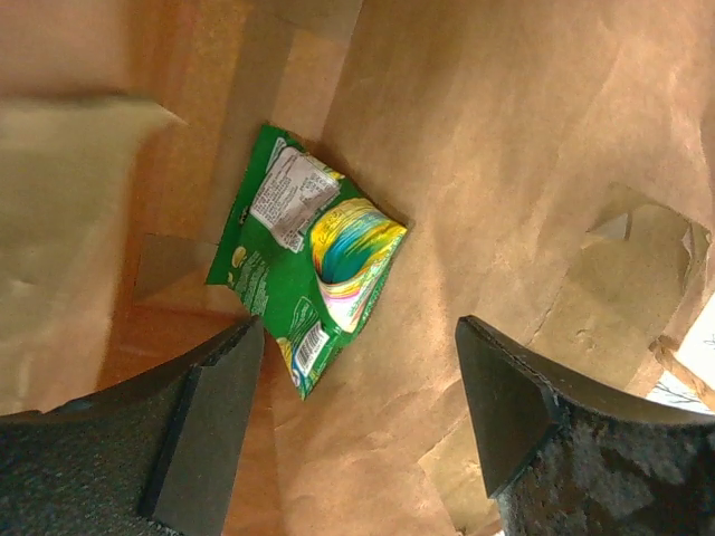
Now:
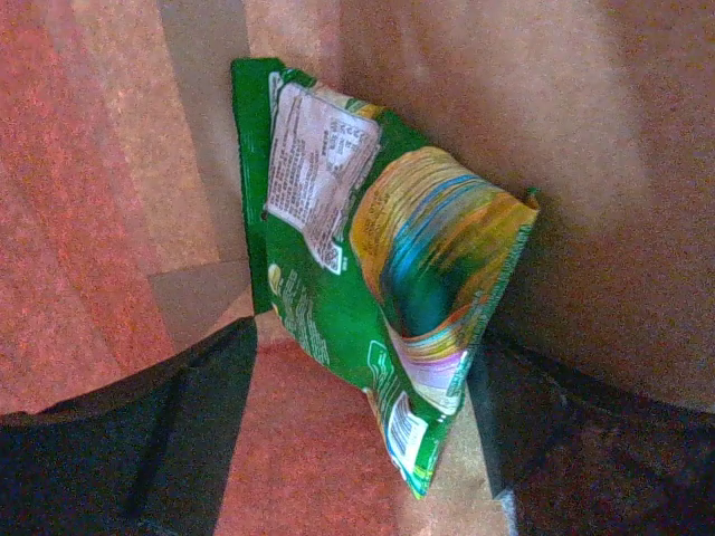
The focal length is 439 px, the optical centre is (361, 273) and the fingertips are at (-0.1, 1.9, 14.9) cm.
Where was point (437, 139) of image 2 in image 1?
[367, 193]
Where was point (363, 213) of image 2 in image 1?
[324, 221]
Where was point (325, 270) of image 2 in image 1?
[287, 250]
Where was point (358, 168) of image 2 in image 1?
[322, 200]
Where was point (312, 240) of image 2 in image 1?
[279, 234]
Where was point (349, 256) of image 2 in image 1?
[306, 243]
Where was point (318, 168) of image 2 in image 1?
[294, 196]
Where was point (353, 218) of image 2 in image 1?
[316, 223]
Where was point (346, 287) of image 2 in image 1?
[297, 261]
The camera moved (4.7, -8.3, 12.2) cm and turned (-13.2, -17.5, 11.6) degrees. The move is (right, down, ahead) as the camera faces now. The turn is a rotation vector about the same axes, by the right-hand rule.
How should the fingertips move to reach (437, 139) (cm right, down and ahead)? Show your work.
Same point in image 1: (367, 193)
Lens distortion: small
With the camera's turn undone = (367, 193) rotated by (13.2, 17.5, -11.6) degrees = (481, 61)
Disparity in y = 61 − 139 = -78 px
Pixels from centre = 61 − 273 = -212 px
Depth = (focal length × move down − pixels from centre × move ahead) / disparity = (439 × (-8.3) − (-212) × 12.2) / (-78) = (-3643.7 − (-2586.4)) / (-78) = -1057.3 / (-78) = 13.6 cm
Right of the camera = (x − centre x) × depth / focal length = (437 − 361) × 13.6 / 439 = 2.4 cm
Down from the camera = (y − centre y) × depth / focal length = (139 − 273) × 13.6 / 439 = -4.2 cm
From the fingertips = (right, down, depth) − fingertips = (2.4, -4.2, 13.6) − (-0.1, 1.9, 14.9) = (2.5, -6.1, -1.3) cm
If I closed now, would that point be between the fingertips? no
